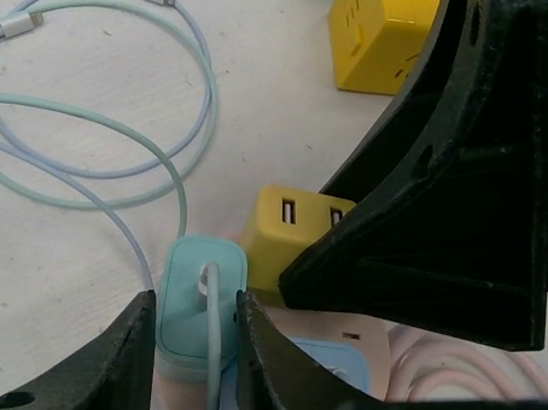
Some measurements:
How distant is the teal plug at (181, 318) from the gripper fingertips? I need it in cm.
Answer: 0.8 cm
Tell me the gap between the fingertips and the yellow cube at (384, 7).
a. 34.7 cm
b. 24.4 cm
c. 49.3 cm
d. 17.2 cm
Answer: d. 17.2 cm
